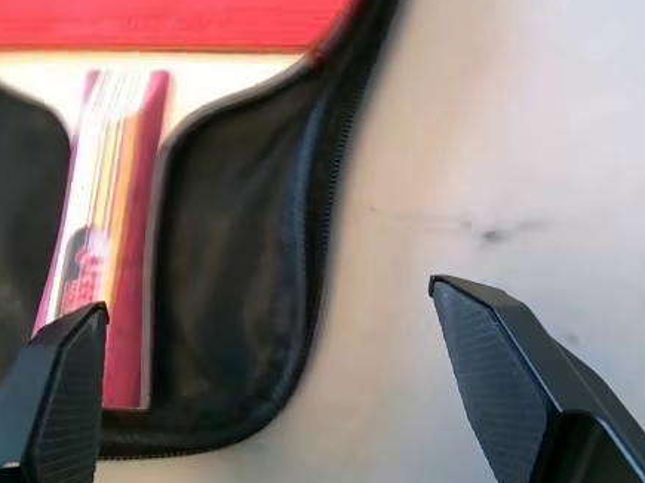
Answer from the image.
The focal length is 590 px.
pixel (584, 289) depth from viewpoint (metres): 0.174
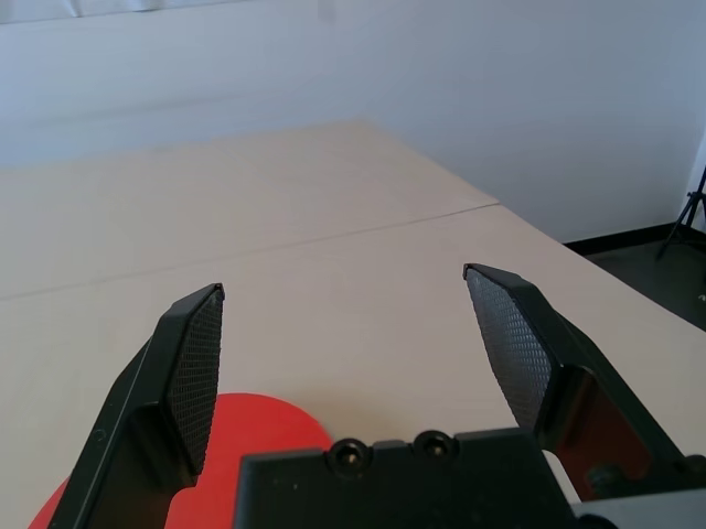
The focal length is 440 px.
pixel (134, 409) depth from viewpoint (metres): 0.081
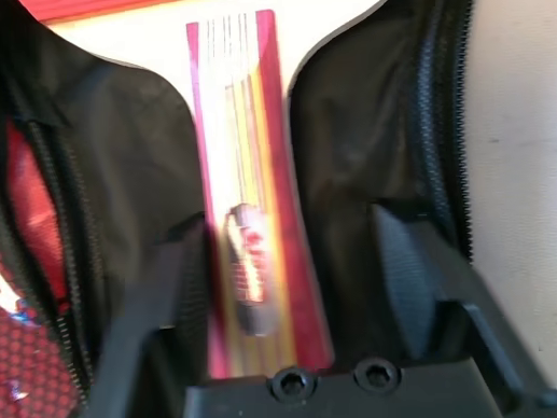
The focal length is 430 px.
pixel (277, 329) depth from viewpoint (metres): 0.121
